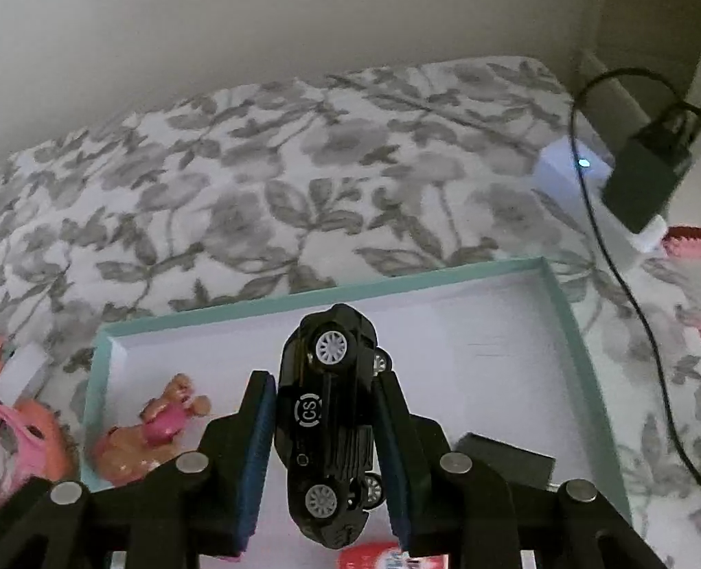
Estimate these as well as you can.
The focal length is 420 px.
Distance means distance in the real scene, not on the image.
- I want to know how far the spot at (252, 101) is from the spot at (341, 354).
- It comes to 37.4 cm.
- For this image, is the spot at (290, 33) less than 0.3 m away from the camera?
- no
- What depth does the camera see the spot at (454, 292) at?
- It's about 26.3 cm away.
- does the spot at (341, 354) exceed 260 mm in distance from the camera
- no
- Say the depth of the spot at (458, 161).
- 33.4 cm from the camera.
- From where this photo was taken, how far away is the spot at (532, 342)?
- I'd estimate 24.6 cm.
